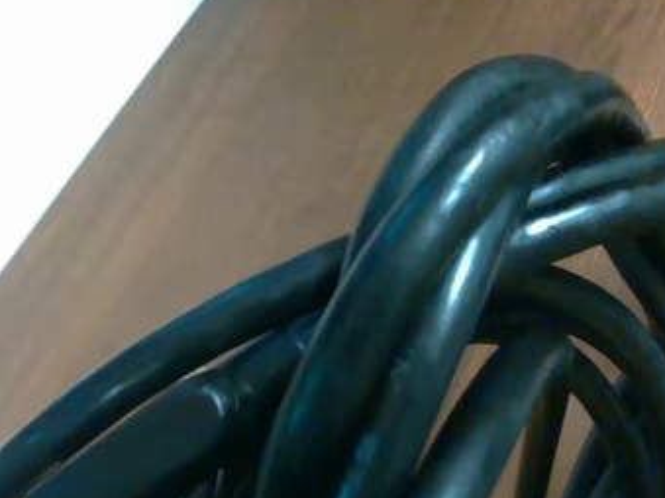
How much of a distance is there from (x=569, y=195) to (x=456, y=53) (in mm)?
429

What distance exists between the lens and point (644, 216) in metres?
0.09

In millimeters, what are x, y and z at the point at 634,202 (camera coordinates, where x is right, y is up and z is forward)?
(38, 6, 84)

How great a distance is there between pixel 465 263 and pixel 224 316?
3.0 centimetres

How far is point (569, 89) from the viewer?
0.08 metres

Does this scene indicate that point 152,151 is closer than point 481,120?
No

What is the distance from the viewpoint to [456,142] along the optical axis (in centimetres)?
7.1

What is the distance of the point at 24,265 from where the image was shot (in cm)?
52.4

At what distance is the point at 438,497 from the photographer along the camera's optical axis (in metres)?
0.06

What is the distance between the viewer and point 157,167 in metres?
0.54

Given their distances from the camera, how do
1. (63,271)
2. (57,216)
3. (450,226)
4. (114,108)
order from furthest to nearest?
(114,108), (57,216), (63,271), (450,226)

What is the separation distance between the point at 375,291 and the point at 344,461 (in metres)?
0.02

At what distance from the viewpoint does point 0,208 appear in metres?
0.52

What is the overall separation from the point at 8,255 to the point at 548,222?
55.3cm

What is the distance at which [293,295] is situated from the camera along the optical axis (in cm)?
7.8

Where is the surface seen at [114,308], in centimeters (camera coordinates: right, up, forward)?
(-16.0, -4.4, 45.5)

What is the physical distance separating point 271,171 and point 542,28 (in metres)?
0.22

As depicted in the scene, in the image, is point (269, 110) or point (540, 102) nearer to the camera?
point (540, 102)

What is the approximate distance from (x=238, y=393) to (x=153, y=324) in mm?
380

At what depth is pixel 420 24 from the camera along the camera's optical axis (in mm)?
517

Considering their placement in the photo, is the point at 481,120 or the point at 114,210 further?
the point at 114,210

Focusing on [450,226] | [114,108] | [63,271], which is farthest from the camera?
[114,108]

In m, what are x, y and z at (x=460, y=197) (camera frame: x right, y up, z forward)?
(0.013, 0.005, 0.068)
